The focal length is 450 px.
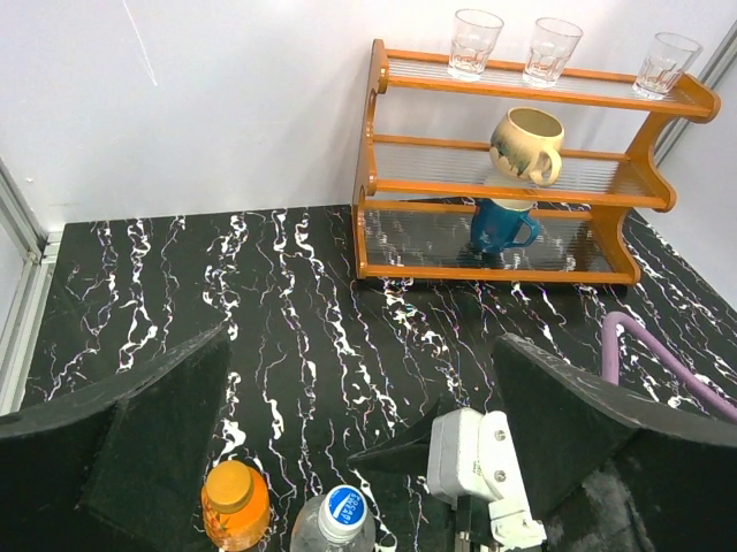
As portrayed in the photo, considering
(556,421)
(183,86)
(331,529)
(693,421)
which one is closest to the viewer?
(693,421)

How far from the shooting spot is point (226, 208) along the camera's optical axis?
0.79 metres

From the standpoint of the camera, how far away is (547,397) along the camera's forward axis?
0.353 ft

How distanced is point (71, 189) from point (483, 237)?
659mm

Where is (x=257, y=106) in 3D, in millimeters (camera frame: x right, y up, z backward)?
(-167, 258, -663)

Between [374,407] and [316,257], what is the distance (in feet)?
0.92

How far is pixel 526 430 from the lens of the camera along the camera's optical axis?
0.397 feet

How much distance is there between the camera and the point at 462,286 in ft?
2.46

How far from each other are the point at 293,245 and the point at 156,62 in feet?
1.07

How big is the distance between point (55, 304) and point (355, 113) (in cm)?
52.2

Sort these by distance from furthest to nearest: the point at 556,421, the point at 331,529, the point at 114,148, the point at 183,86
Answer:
1. the point at 114,148
2. the point at 183,86
3. the point at 331,529
4. the point at 556,421

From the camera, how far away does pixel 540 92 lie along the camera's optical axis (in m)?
0.60

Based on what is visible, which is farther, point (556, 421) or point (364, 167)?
point (364, 167)

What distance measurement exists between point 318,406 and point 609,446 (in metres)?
0.52

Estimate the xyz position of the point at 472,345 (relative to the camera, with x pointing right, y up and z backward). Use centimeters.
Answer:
(15.3, -9.7, -66.9)

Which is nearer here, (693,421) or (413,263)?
(693,421)

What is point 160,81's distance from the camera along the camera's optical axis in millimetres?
602

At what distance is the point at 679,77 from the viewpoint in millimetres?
692

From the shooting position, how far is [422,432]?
12.10 inches

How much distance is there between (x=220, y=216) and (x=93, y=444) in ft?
2.46

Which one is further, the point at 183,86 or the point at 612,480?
the point at 183,86

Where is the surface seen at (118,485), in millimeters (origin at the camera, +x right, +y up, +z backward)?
(-50, -41, -88)

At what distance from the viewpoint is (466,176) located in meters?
0.77
